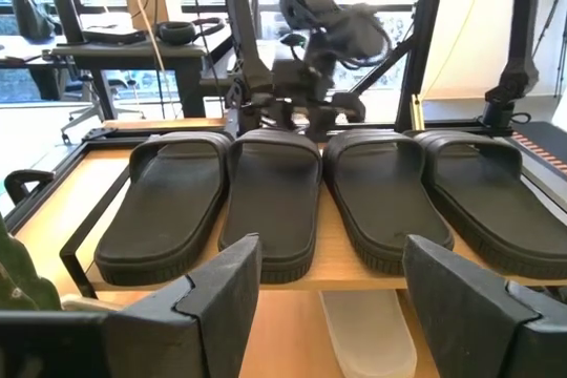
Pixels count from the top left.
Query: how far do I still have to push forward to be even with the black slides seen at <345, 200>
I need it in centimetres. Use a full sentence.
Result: The black slides seen at <345, 200> lies ahead of the gripper tips, along the gripper axis, by 19.2 centimetres.
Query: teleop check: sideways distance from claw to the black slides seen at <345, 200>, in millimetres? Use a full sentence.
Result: Lining my fingers up with the black slides seen at <345, 200> takes a sideways move of 34 millimetres right.
